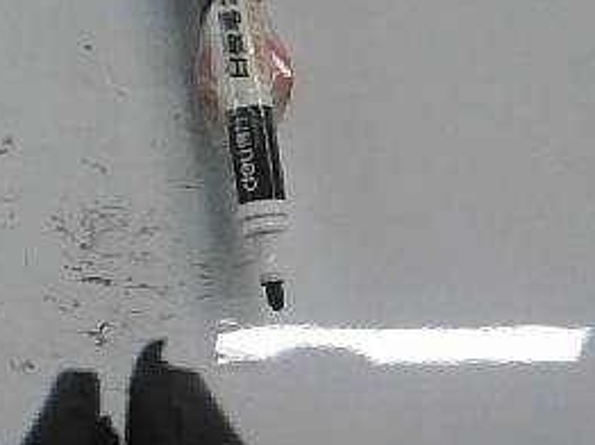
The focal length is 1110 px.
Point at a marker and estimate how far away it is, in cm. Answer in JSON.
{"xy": [246, 78], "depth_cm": 32.0}
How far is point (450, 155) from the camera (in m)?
0.344
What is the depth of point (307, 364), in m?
0.331
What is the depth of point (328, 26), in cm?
35.2
